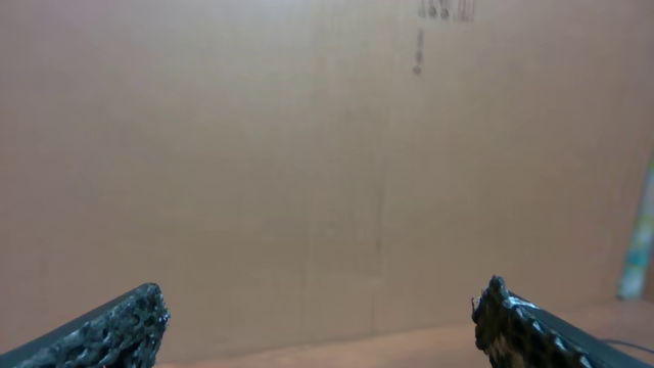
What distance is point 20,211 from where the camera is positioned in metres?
0.493

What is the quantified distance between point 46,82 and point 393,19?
1.811 ft

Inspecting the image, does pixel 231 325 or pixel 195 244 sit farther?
pixel 231 325

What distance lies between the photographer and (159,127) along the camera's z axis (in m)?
0.521

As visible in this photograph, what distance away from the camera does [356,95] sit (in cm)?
58.8

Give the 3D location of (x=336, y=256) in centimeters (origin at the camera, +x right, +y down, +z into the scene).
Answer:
(1.6, 13.6, 63.2)

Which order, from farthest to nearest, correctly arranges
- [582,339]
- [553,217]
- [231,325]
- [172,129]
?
1. [553,217]
2. [231,325]
3. [172,129]
4. [582,339]

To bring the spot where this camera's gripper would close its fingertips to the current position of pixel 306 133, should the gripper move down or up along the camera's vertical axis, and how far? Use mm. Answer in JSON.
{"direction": "up", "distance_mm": 122}

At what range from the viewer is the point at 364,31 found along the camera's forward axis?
1.876 ft

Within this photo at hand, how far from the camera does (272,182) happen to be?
57.8 cm

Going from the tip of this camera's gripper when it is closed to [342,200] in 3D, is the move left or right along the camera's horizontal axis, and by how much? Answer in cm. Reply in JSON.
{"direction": "right", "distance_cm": 2.8}

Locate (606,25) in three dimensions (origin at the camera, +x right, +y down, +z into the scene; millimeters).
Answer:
(585, -335, 692)

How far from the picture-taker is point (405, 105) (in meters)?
0.613

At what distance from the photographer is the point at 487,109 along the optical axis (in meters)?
0.657

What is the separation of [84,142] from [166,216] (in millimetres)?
162

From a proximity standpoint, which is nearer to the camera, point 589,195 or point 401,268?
point 401,268

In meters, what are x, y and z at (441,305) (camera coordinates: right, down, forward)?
(0.245, 0.260, 0.711)

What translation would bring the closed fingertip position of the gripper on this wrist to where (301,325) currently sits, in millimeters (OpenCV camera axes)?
(-49, 237, 541)

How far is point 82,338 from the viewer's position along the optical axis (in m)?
0.065

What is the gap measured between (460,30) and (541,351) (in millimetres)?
662

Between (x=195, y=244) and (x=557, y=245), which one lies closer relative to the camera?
(x=195, y=244)

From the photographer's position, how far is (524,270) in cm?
75.4

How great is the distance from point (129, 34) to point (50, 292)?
422 millimetres

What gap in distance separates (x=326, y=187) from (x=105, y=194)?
0.357 meters

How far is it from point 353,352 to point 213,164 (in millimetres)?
430

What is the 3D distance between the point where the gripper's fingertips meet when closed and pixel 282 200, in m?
0.499

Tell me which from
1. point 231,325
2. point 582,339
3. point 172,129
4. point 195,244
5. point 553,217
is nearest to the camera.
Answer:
point 582,339
